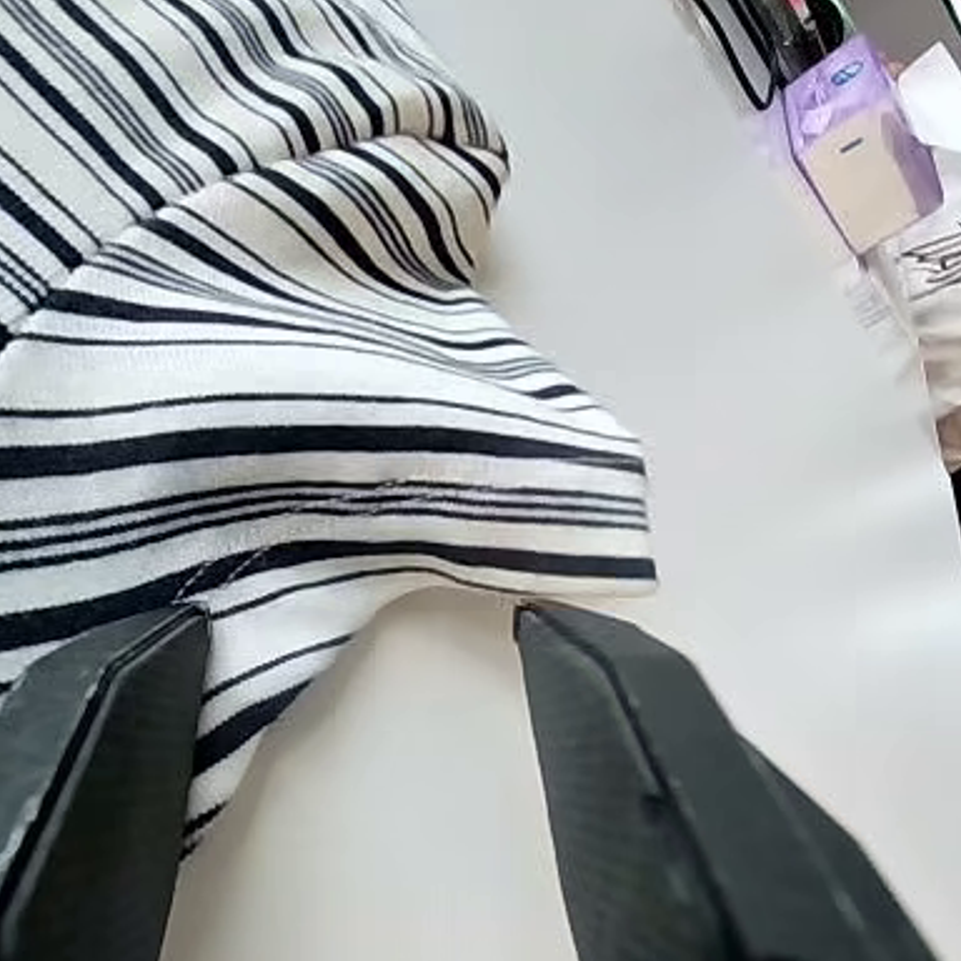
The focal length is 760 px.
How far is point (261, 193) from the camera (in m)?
0.13
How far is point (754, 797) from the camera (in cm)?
5.9
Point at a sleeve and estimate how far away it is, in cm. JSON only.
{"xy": [329, 469], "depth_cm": 11.4}
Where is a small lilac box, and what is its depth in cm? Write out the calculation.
Pixel: (859, 158)
Endpoints: (812, 68), (904, 225)
Span in the image = √((904 - 812)² + (225 - 68)²) = 182 px
Physical span ≈ 13.5 cm
Depth = focal length · physical span / span in the image = 760 · 13.5 / 182 = 56.4 cm
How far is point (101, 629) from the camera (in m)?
0.09
